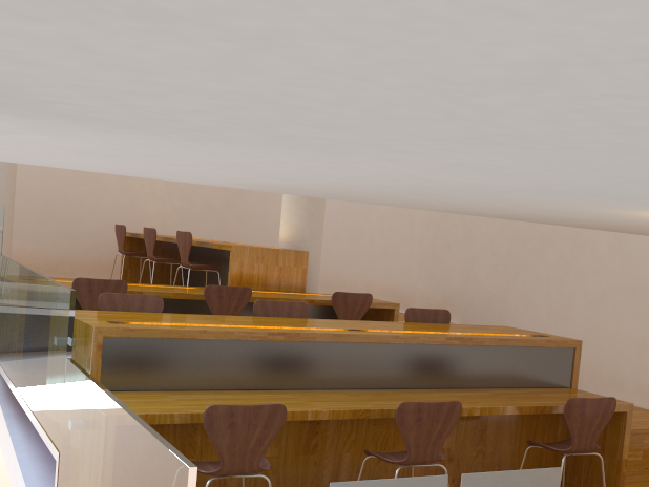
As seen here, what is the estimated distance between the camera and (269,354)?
16.1 ft

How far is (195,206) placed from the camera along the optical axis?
11897 mm

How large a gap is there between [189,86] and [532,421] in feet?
17.3

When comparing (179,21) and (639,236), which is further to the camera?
(639,236)

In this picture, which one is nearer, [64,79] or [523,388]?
[64,79]

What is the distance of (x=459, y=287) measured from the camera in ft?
31.0

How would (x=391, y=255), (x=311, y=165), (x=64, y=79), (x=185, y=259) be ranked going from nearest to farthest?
(x=64, y=79) < (x=311, y=165) < (x=185, y=259) < (x=391, y=255)

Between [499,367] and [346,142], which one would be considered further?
[499,367]

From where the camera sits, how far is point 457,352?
18.0 ft

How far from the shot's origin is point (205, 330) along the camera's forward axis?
15.4 feet

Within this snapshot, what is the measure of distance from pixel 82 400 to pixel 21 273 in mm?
2264

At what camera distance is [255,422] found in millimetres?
3977

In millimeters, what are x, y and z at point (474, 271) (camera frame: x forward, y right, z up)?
(9251, 1494, -278)

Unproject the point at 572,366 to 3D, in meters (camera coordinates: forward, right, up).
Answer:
(5.96, 1.61, -0.80)

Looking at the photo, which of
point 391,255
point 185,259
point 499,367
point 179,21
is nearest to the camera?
point 179,21

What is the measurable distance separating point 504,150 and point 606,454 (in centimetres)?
495

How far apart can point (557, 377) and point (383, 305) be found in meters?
2.39

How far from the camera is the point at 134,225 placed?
1153 cm

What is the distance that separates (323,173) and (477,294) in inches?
299

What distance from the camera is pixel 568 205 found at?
6.73 feet

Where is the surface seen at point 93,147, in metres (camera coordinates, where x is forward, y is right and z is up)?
(1.64, -0.40, 0.17)

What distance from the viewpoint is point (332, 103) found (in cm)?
84

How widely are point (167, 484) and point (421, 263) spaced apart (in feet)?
24.6
